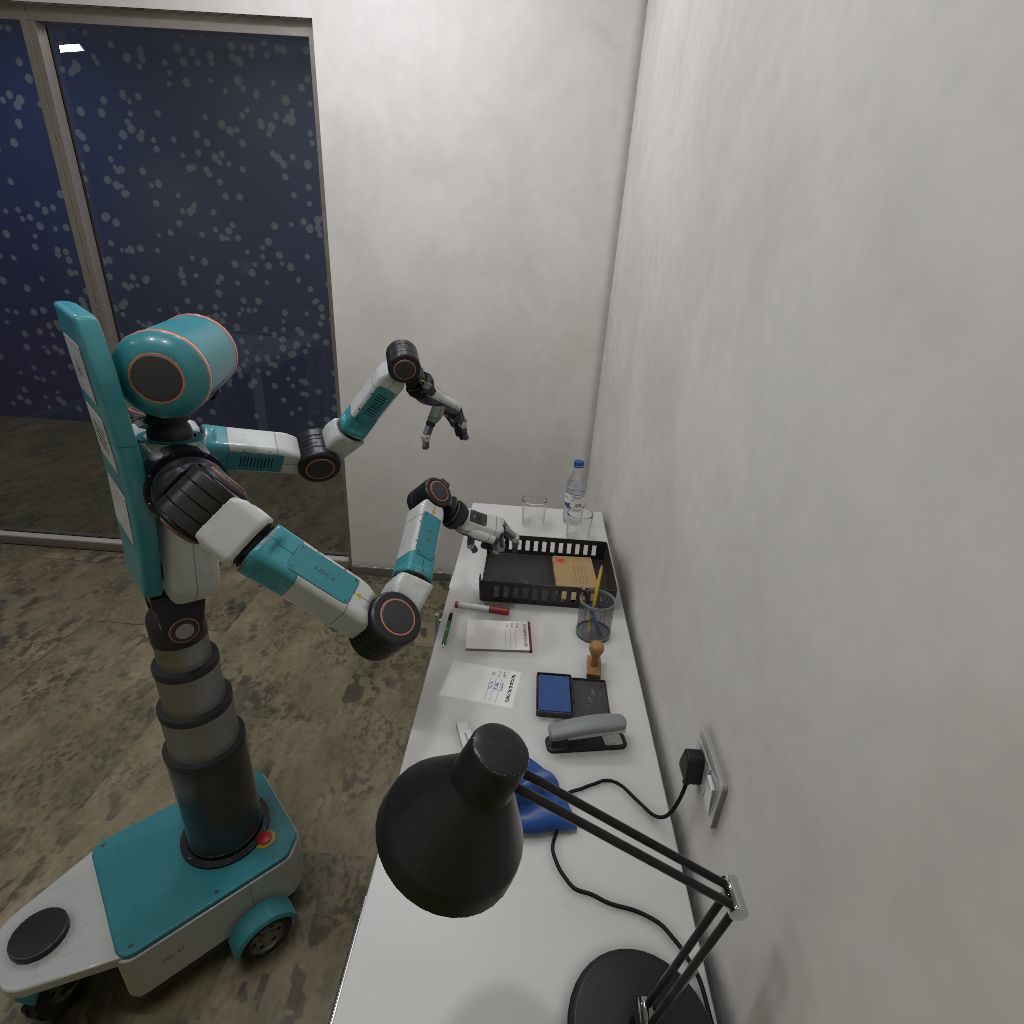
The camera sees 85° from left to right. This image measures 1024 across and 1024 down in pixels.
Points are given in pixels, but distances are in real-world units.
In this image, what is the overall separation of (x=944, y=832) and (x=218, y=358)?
1.048m

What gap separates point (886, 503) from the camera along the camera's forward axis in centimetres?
44.4

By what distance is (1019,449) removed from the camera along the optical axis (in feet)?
1.075

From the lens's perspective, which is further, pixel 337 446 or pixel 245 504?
pixel 337 446

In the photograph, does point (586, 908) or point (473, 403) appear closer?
point (586, 908)

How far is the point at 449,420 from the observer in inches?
54.63

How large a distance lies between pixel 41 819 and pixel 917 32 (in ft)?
7.779

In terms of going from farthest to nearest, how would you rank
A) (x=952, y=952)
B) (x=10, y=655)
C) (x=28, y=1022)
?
(x=10, y=655)
(x=28, y=1022)
(x=952, y=952)

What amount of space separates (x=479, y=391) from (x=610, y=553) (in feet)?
3.497

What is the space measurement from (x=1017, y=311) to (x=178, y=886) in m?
1.677

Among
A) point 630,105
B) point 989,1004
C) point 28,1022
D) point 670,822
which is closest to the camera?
point 989,1004

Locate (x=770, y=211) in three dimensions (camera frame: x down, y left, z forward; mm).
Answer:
(-383, -330, 714)

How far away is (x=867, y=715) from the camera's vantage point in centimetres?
44.8

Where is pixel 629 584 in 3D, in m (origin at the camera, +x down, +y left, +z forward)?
(0.185, -0.301, 1.432)

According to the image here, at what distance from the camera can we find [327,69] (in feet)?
6.408

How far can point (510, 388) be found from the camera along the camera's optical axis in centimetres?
239.8

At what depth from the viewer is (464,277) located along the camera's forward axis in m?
2.219

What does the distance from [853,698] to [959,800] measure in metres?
0.119

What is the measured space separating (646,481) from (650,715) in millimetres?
521

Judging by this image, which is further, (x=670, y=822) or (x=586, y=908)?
(x=670, y=822)

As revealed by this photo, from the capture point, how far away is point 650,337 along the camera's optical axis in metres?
1.399

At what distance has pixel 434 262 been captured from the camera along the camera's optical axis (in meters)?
2.201

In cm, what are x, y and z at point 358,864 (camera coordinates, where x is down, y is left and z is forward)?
(96.0, 41.8, 152.5)
